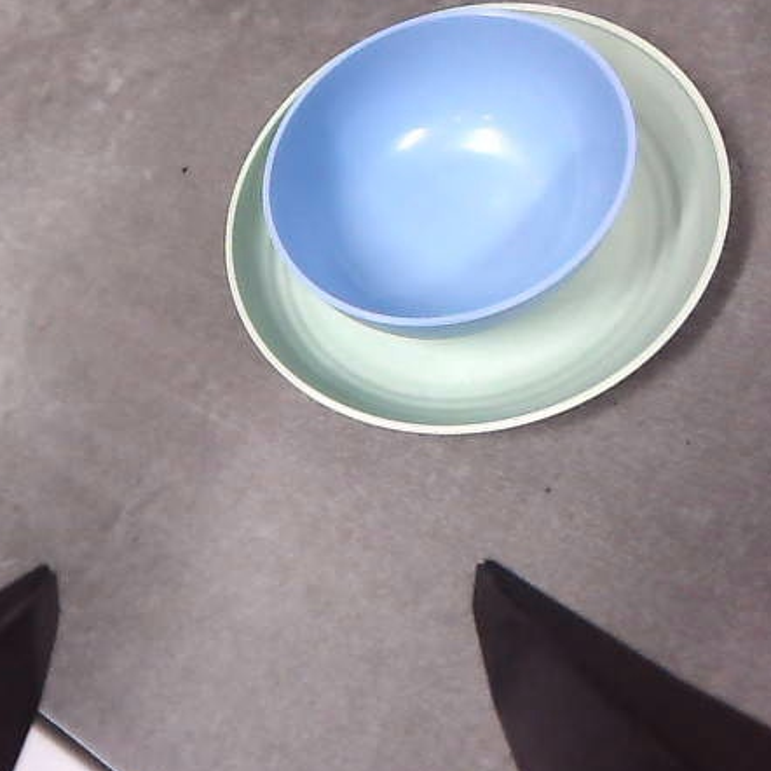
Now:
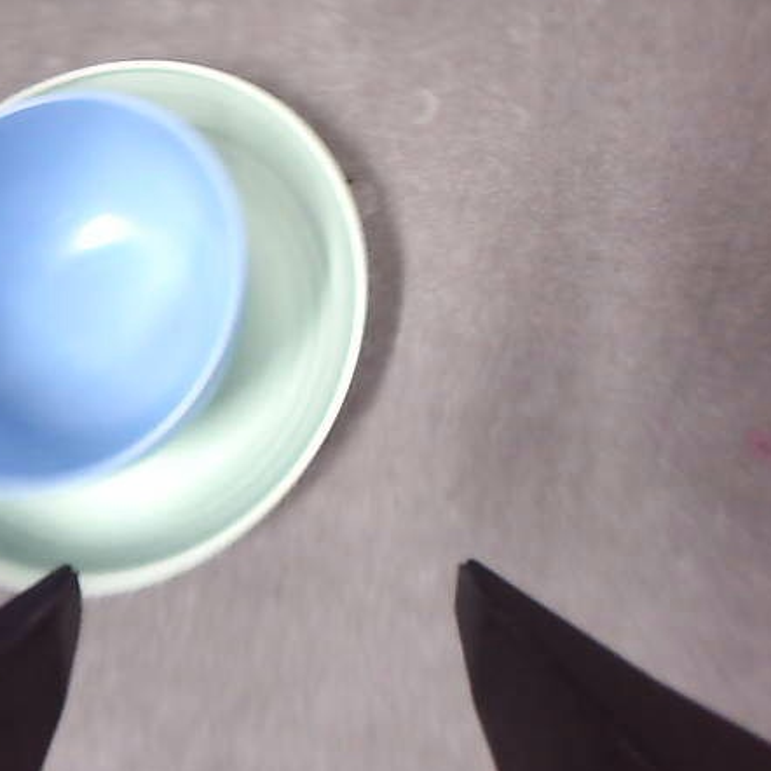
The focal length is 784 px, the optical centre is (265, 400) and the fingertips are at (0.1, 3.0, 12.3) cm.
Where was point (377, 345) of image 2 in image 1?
[705, 303]
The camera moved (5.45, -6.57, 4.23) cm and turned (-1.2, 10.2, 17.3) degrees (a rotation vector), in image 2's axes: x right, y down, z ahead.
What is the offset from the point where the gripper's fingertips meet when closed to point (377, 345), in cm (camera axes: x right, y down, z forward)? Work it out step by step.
Match in image 1: (705, 303)
Lens distortion: small
With the camera's turn undone = (705, 303) rotated by (1.2, -10.2, -17.3) degrees = (494, 196)
Parallax in y = 196 - 345 = -149 px
Pixels from centre = 196 - 400 = -204 px
Depth = (focal length * move down - pixels from centre * move ahead) / parallax = (784 * (-6.57) - (-204) * 4.23) / (-149) = (-5150.88 - (-862.92)) / (-149) = -4287.96 / (-149) = 28.8 cm
Right of the camera = (x - centre x) * depth / focal length = (377 - 265) * 28.8 / 784 = 4.1 cm
Down from the camera = (y - centre y) * depth / focal length = (345 - 400) * 28.8 / 784 = -2.0 cm
Offset = (right, down, depth) - fingertips = (4.1, -2.0, 28.8) - (0.1, 3.0, 12.3) = (4.0, -5.0, 16.5) cm
Would the fingertips close on that exact spot? no
